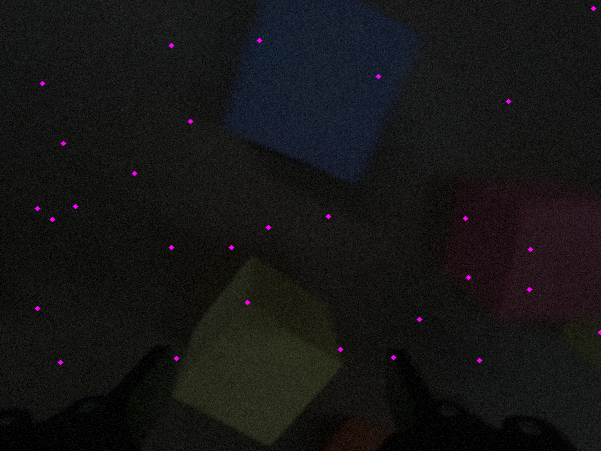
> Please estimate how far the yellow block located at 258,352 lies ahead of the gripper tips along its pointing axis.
Around 8 millimetres.
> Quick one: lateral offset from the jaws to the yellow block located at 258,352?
Left: 11 millimetres.
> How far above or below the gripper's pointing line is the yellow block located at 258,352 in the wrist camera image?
Up: 3 millimetres.
